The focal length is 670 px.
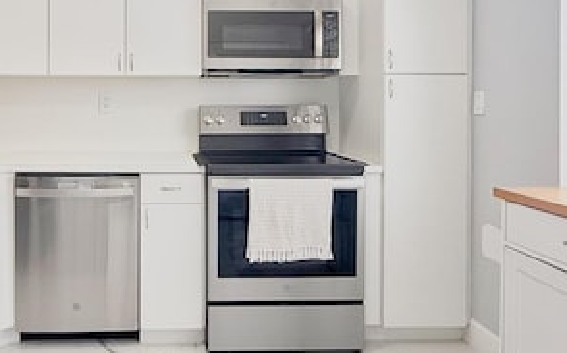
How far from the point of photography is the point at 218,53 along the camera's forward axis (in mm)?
3457

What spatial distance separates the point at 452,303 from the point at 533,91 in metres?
1.12

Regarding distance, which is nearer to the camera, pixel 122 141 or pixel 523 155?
pixel 523 155

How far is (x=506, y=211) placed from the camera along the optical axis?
242 cm

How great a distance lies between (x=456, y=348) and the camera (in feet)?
11.2

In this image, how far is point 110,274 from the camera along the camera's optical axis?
3.18 meters

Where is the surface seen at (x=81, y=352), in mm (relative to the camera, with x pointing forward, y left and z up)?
(3110, 965, -839)

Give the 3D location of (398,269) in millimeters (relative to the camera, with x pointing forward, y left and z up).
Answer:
(3395, -540, -448)

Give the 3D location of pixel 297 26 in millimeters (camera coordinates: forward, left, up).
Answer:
(3512, -63, 781)

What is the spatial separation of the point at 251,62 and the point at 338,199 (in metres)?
0.84

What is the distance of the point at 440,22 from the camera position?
3347mm

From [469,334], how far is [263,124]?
58.8 inches

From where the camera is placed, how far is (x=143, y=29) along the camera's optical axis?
3429 millimetres

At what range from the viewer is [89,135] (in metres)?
3.71

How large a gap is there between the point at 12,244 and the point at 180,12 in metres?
1.46

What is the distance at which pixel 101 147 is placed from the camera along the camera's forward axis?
373 centimetres

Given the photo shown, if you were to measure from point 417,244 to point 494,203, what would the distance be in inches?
16.0

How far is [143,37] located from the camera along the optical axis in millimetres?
3432

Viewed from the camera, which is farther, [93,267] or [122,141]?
[122,141]

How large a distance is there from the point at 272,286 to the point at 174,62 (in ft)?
4.14
